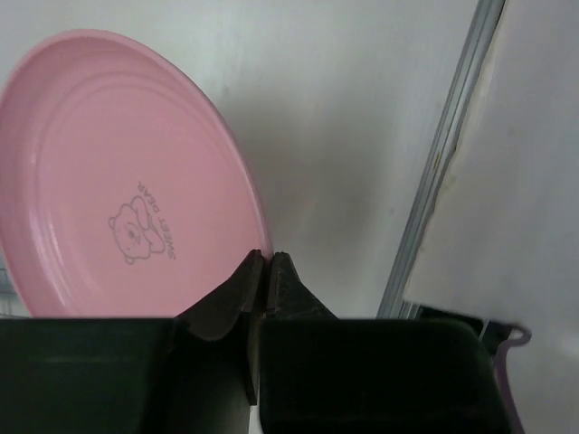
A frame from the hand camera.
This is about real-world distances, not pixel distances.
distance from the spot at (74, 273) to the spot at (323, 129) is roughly 25.3 cm
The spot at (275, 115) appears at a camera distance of 36.0 cm.
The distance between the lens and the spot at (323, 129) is 35.9 cm.
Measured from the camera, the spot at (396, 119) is 34.9 cm away.
